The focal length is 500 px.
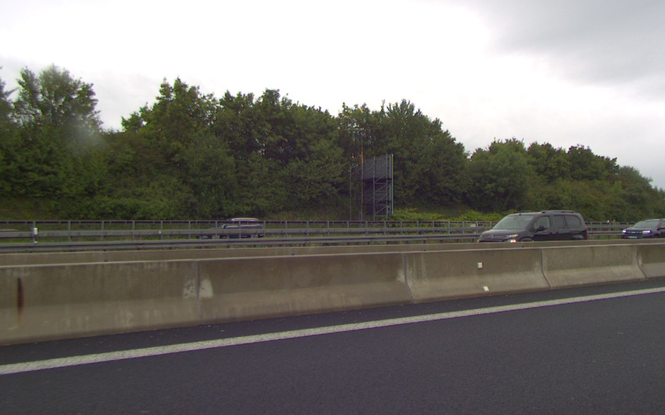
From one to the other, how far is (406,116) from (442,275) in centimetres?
5107

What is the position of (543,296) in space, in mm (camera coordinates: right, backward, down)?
(3636, -8767, 1482)

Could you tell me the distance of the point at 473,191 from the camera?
63.9 metres

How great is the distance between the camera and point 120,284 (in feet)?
20.0

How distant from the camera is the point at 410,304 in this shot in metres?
8.02

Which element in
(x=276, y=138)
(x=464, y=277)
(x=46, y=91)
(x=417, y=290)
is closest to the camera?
(x=417, y=290)

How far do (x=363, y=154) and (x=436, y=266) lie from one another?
4869 cm

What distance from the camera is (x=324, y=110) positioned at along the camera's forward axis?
184 ft

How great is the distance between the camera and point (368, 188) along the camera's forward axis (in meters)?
51.7

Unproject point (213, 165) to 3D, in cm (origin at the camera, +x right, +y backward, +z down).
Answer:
(-1033, -4347, -350)

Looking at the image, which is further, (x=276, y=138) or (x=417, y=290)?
(x=276, y=138)

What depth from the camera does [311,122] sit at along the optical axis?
50.3m

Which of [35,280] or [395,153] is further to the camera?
[395,153]

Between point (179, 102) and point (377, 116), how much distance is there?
23.3 m

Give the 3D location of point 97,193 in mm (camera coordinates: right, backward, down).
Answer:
(-18628, -39534, -1037)

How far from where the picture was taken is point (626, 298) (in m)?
8.75

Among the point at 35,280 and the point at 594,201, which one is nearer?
the point at 35,280

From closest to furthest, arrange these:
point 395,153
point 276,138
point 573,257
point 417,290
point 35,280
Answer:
point 35,280, point 417,290, point 573,257, point 276,138, point 395,153

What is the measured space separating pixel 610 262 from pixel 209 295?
9.36m

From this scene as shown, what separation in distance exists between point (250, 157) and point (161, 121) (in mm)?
10120

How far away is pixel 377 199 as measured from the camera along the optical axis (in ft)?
163

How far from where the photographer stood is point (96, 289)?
595 cm

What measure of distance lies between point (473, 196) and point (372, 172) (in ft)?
63.1
